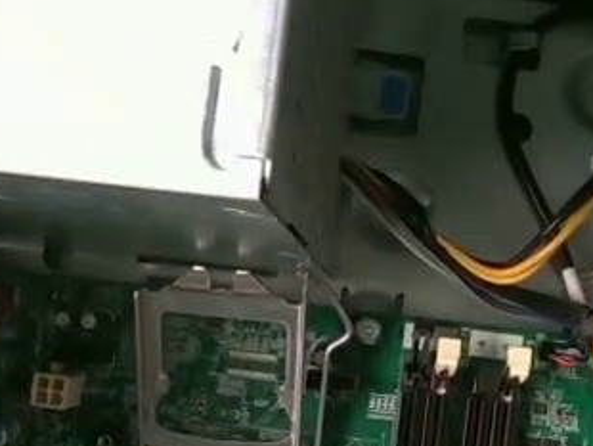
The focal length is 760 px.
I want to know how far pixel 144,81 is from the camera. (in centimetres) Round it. 10 centimetres
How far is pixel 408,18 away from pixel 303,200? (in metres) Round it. 0.14 metres
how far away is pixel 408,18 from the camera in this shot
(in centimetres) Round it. 25 centimetres
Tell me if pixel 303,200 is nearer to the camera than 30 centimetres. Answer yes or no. yes
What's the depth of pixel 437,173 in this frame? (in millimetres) 246 millimetres
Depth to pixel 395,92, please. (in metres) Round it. 0.25 metres
